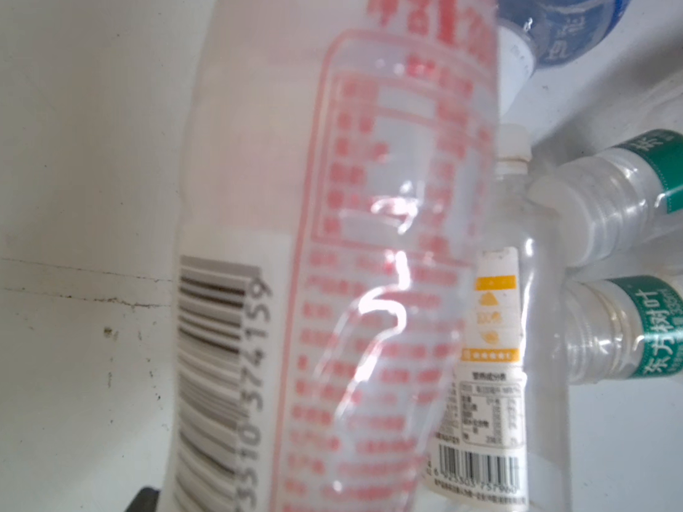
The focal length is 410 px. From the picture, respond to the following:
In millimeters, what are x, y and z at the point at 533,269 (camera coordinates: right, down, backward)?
(61, 5, -150)

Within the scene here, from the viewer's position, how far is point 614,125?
226mm

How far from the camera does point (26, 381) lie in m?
0.151

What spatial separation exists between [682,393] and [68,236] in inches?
11.94

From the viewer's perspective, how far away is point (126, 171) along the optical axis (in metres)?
0.164

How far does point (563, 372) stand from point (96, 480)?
0.624ft

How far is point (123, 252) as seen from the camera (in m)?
0.163

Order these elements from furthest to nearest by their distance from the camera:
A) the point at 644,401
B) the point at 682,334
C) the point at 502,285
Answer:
the point at 644,401 > the point at 682,334 > the point at 502,285

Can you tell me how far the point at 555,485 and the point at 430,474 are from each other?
0.040 m

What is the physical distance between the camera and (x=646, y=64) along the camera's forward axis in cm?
23.0

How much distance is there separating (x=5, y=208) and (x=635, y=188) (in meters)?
0.249

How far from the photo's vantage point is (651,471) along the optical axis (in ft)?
0.767

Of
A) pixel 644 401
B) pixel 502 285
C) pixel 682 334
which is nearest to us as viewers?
pixel 502 285

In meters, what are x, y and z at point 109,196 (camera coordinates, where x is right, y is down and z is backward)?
(-0.098, -0.024, -0.162)

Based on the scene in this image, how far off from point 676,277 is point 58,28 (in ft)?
0.886

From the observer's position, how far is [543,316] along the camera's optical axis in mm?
152

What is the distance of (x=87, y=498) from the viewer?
15.8 cm

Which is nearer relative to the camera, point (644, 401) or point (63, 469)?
point (63, 469)

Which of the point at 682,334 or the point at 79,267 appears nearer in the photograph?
the point at 79,267

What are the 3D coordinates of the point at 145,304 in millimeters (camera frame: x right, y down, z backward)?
(-85, 20, -165)

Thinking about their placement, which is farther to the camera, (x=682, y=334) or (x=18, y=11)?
(x=682, y=334)

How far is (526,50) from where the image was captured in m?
0.160

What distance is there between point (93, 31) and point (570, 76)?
215mm
